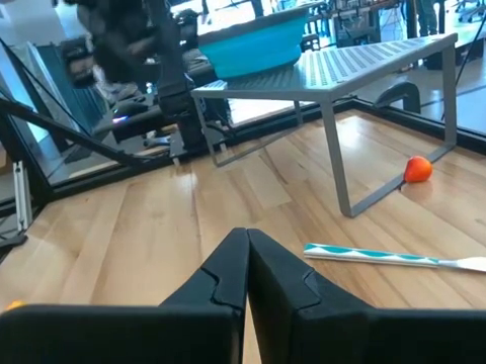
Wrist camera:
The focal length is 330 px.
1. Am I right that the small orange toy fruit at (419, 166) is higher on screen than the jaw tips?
yes
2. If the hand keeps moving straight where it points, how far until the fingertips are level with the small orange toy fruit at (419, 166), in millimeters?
290mm
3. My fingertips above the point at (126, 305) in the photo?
yes
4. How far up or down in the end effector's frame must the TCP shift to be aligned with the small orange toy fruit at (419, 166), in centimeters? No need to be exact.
down 7cm
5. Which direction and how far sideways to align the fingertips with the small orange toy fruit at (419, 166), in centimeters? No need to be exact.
right 24cm
